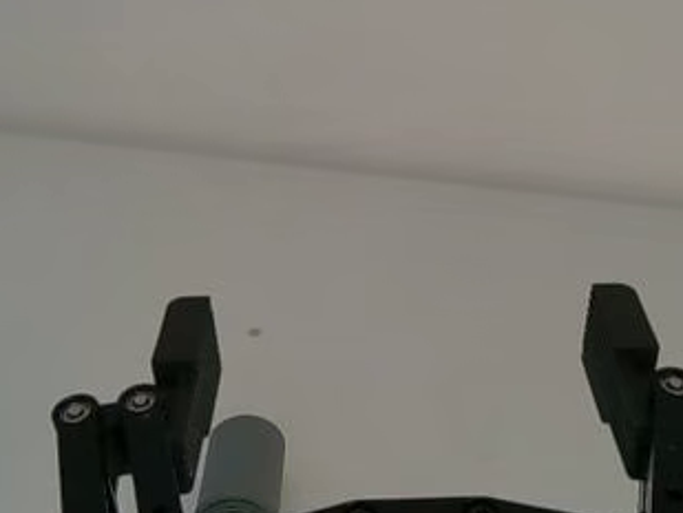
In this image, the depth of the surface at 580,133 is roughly 46.3 cm.
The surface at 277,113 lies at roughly 49.9 cm from the camera.
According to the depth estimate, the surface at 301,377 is 36.4 cm from the camera.
